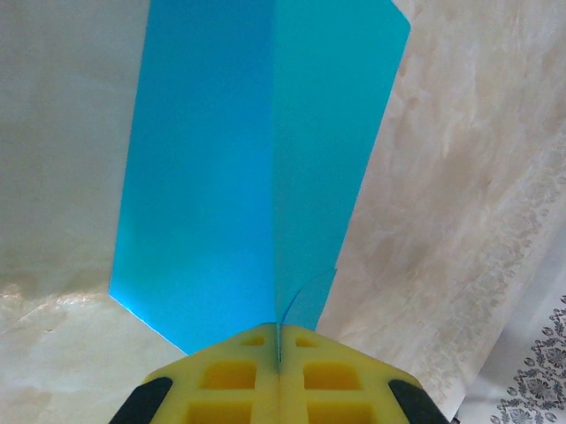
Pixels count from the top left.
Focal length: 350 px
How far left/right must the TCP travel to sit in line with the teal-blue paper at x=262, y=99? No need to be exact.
left by 5 mm
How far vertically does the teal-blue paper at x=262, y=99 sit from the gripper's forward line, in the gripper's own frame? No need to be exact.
up by 58 mm
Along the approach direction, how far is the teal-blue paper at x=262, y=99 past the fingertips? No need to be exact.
34 mm
